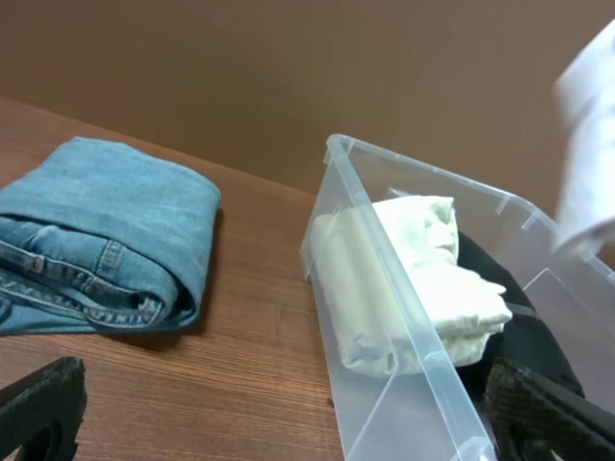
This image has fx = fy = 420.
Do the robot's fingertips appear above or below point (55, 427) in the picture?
above

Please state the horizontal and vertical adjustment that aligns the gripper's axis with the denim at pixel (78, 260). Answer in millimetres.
left 144 mm and down 69 mm

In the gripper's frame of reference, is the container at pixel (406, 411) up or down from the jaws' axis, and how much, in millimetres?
down 108 mm

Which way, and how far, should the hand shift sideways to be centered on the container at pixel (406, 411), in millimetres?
right 61 mm

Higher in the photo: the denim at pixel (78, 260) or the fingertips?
the denim at pixel (78, 260)

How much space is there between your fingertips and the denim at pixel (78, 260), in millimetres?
235 mm

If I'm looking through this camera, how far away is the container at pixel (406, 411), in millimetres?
217 mm

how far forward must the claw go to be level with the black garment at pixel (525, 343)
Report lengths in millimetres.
187 mm

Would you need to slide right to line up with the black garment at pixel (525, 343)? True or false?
true

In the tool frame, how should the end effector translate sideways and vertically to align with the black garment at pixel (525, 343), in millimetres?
right 188 mm and down 154 mm

